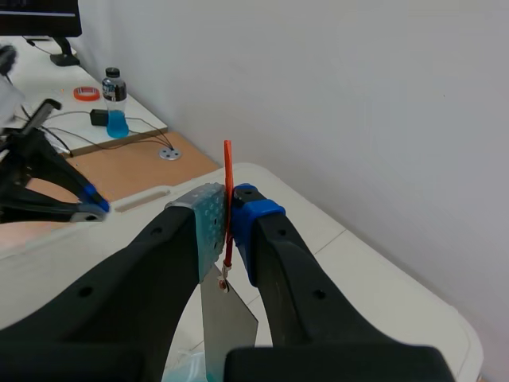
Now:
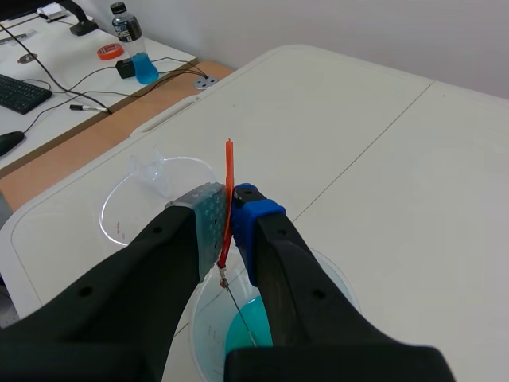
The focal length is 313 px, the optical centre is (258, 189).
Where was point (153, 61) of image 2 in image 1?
[127, 118]
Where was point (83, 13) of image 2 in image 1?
[69, 48]
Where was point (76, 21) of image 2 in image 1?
[59, 52]
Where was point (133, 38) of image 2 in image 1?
[117, 99]
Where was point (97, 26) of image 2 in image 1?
[78, 63]
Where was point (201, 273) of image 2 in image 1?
on the gripper
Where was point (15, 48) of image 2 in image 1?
out of view
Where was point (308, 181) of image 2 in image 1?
[242, 292]
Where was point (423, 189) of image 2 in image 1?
hidden
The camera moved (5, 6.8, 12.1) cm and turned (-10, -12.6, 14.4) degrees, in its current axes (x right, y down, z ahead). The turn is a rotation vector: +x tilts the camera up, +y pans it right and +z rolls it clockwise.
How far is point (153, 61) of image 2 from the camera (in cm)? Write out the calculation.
In image 1: (127, 118)
Lens distortion: small
Without the rotation = (127, 118) rotated by (10, 12.6, -14.4) degrees = (178, 92)
Disparity in y = 92 - 61 = 31 px
Pixels from centre = 92 - 189 = -97 px
Depth = (focal length × move down - pixels from centre × move ahead) / disparity = (313 × 6.8 - (-97) × 12.1) / 31 = (2128.4 - (-1173.7)) / 31 = 3302.1 / 31 = 106.5 cm
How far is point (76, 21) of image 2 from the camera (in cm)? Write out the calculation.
In image 1: (59, 52)
Lens distortion: small
Without the rotation = (59, 52) rotated by (10, 12.6, -14.4) degrees = (102, 48)
Disparity in y = 48 - 21 = 27 px
Pixels from centre = 48 - 189 = -141 px
Depth = (focal length × move down - pixels from centre × move ahead) / disparity = (313 × 6.8 - (-141) × 12.1) / 27 = (2128.4 - (-1706.1)) / 27 = 3834.5 / 27 = 142.0 cm
